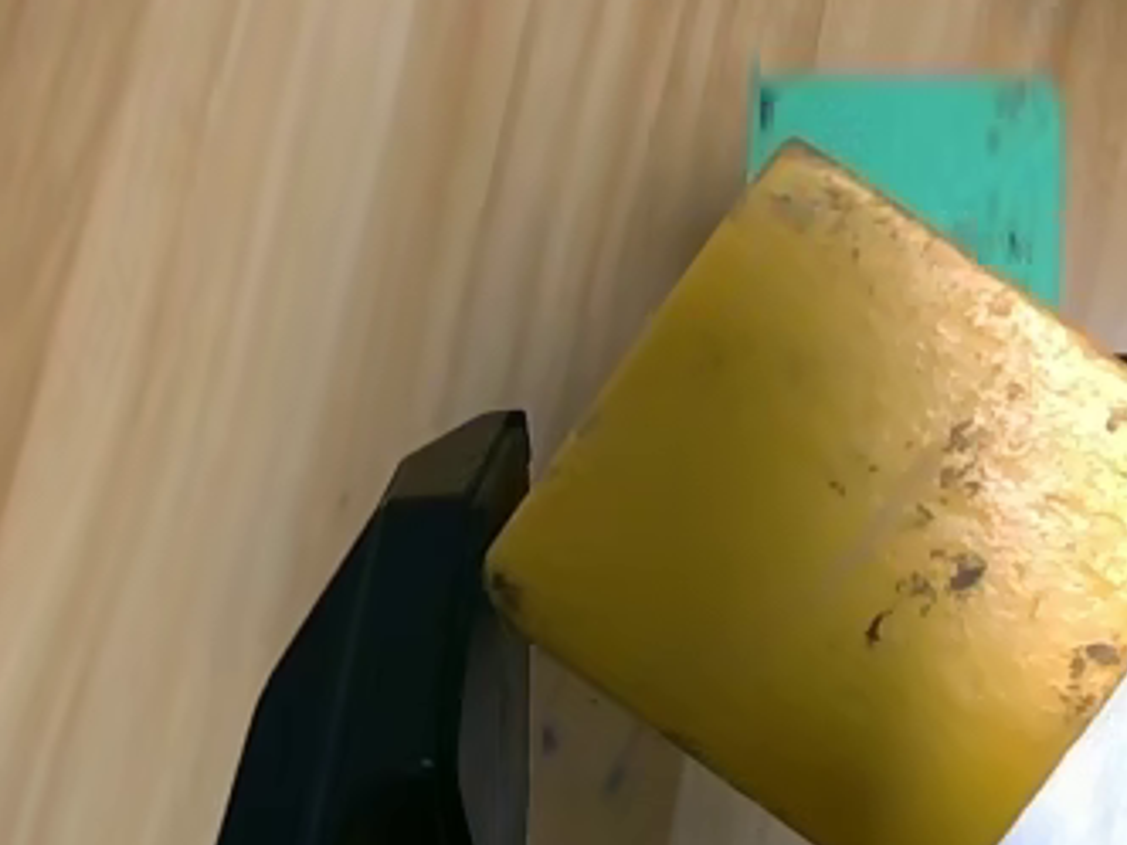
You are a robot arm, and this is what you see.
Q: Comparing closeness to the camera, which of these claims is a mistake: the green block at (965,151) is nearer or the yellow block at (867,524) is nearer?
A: the green block is nearer
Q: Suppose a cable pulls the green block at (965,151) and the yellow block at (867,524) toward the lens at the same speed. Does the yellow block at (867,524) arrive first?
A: yes
